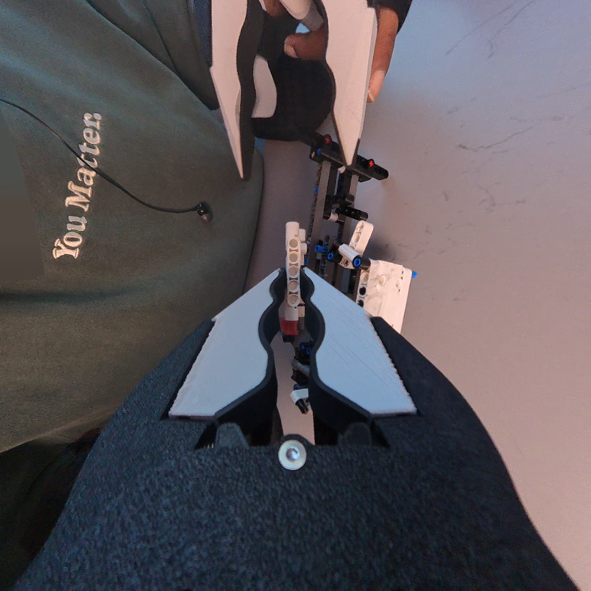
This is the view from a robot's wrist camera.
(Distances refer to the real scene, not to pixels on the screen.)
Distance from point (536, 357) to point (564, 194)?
Roughly 0.098 metres.
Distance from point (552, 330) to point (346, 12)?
Roughly 0.198 metres.
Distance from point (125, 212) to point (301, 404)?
Roughly 0.228 metres.
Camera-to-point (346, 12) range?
Approximately 0.117 metres.
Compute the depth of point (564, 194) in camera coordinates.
Roughly 0.147 metres.
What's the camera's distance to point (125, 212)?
0.228 metres or so.
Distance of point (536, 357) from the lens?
Approximately 0.145 metres.
